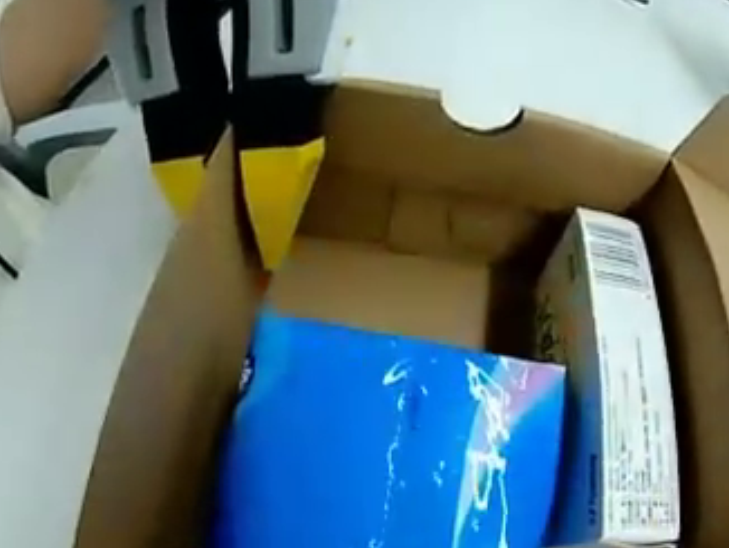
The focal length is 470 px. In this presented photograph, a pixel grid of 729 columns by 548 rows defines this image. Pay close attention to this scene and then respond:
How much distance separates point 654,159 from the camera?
0.150 metres

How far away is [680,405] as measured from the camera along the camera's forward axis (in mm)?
121

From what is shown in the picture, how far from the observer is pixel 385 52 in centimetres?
34.7

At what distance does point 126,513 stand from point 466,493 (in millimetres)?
85

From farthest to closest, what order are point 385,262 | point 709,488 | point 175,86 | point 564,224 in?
point 385,262 > point 564,224 > point 175,86 > point 709,488

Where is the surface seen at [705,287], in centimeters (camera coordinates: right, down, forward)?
(10.9, -0.1, 12.3)

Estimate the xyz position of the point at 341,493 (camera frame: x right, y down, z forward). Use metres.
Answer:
(-0.006, 0.053, 0.105)

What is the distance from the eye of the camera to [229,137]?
0.442 ft

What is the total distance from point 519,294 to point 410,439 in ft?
0.406

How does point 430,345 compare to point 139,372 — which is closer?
point 139,372

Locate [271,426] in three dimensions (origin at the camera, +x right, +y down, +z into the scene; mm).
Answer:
(-24, 39, 115)

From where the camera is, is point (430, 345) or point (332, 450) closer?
point (332, 450)

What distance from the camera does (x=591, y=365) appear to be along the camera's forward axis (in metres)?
0.133

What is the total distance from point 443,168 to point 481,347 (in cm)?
7.9

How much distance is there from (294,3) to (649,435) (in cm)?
16.1

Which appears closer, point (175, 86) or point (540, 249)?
point (175, 86)

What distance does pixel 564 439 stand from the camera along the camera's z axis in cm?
13.5

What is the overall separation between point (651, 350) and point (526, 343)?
74mm

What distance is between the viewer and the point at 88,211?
0.238 meters

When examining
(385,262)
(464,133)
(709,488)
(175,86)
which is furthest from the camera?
(385,262)

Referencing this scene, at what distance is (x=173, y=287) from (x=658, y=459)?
14.2cm

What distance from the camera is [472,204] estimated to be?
0.612ft

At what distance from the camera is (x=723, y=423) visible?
100 mm
